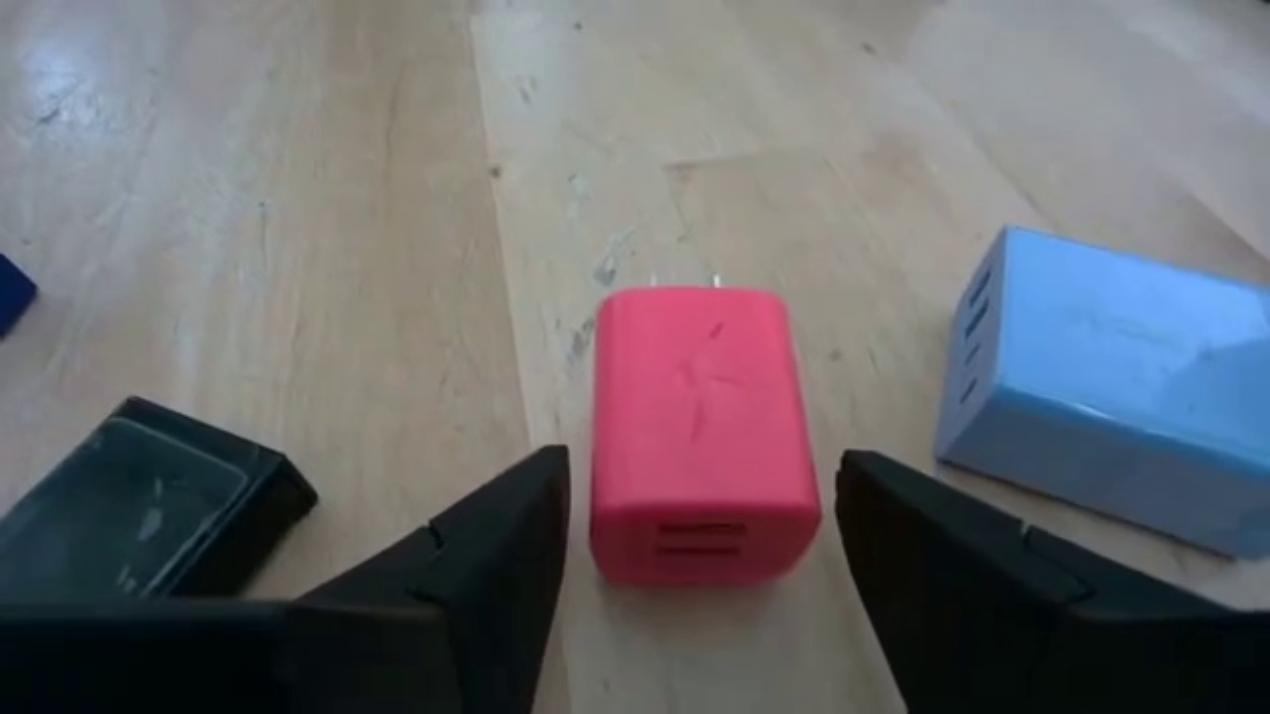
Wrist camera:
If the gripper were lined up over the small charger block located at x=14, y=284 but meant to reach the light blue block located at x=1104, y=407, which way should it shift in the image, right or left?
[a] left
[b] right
b
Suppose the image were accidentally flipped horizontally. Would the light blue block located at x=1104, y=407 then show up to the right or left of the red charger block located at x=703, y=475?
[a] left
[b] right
a
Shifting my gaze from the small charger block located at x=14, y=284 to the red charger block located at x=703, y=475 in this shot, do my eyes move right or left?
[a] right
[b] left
a
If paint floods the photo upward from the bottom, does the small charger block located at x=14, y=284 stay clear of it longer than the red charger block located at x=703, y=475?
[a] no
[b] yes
b
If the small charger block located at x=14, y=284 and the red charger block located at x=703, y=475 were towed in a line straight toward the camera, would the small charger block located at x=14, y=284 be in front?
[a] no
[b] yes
a
